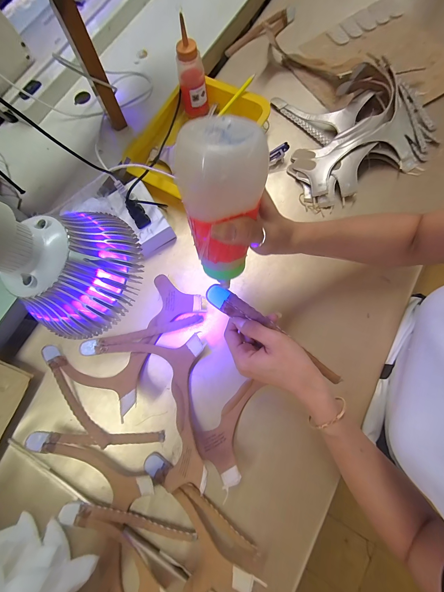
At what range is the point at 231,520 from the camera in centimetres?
33.2

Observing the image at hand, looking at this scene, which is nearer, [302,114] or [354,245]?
[354,245]

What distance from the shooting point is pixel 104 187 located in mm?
439

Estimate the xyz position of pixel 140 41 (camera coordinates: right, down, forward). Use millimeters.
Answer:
(-185, -578, 549)

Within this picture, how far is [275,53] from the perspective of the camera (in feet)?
1.685

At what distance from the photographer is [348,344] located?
374 mm

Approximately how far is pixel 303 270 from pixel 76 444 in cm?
44.2

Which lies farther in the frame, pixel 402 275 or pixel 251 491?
pixel 402 275

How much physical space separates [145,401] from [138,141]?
1.513 feet

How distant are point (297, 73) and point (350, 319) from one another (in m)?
0.524

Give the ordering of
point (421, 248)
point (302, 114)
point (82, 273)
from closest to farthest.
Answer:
point (82, 273)
point (421, 248)
point (302, 114)

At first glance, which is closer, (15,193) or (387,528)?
(387,528)

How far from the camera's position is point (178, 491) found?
1.100 ft

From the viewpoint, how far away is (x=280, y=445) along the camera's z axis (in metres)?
0.341

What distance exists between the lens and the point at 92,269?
0.157 metres

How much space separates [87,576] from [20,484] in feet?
0.543

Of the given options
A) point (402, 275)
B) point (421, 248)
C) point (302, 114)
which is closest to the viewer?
point (421, 248)

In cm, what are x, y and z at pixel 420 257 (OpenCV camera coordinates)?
(26.6, -5.2, 32.1)

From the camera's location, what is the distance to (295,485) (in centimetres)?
33.2

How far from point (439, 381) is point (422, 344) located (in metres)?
0.040

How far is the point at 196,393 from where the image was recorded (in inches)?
14.62

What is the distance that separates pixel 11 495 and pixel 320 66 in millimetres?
925

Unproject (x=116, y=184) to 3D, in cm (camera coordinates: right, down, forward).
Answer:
(-17.0, -18.0, 38.9)
